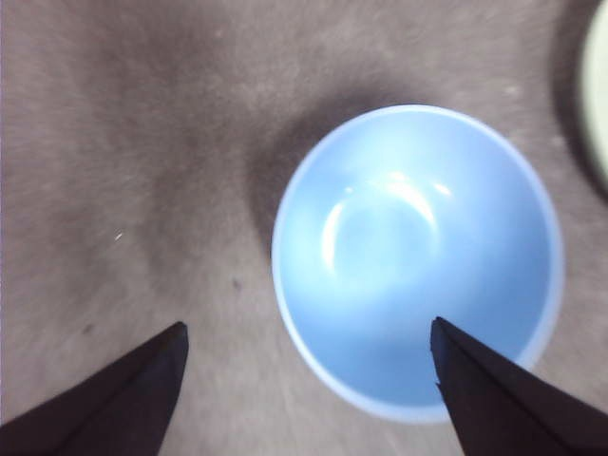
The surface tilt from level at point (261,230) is 0 deg.
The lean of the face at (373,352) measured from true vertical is 35 deg.
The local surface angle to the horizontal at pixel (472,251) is 36 deg.
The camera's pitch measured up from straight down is 11 deg.
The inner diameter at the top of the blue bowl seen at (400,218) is 13 centimetres.
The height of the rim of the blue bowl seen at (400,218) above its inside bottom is 5 centimetres.
